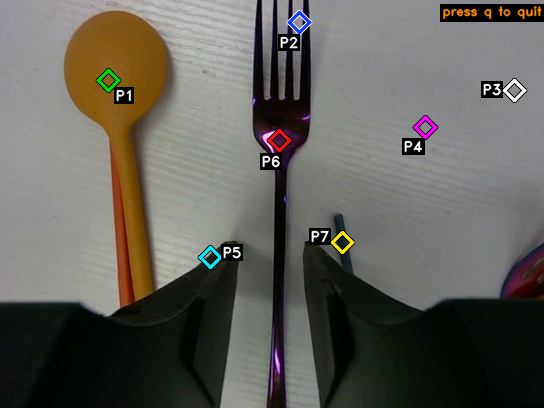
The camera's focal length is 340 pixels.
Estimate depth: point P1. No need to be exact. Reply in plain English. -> 13 cm.
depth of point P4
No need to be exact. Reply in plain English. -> It's roughly 14 cm from the lens.
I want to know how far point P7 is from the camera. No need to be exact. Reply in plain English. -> 15 cm or so.
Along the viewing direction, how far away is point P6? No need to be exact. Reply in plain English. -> Around 14 cm.
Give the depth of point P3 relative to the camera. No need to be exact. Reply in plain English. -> 13 cm, roughly.
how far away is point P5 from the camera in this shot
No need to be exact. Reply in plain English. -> About 12 cm from the camera.
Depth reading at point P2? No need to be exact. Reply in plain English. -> Roughly 13 cm.
